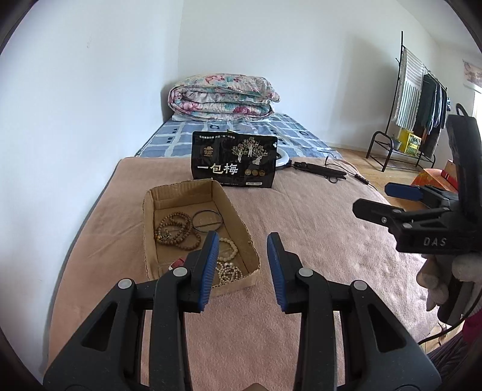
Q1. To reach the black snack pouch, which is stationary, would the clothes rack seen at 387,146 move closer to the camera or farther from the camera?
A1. Closer

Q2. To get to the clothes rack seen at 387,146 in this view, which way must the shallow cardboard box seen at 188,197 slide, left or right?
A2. Right

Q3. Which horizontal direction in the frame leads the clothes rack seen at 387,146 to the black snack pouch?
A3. Left

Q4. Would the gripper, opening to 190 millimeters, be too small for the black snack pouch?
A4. No

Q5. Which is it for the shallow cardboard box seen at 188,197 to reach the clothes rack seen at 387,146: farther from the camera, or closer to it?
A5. Farther

